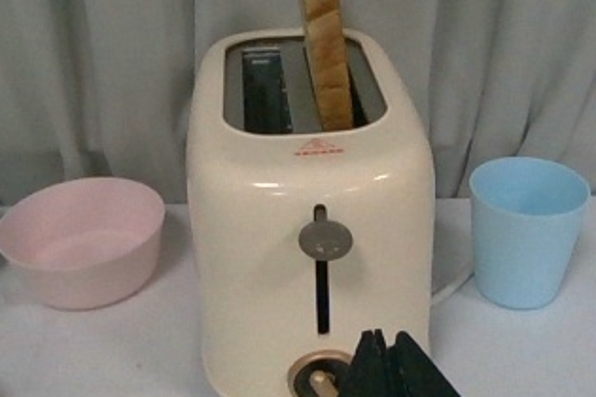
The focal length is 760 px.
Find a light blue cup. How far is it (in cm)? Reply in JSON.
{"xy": [513, 225], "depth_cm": 46.7}
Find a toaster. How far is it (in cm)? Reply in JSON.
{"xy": [313, 216], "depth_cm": 35.1}
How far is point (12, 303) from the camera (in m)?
0.526
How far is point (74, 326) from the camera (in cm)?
50.2
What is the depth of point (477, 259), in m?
0.511
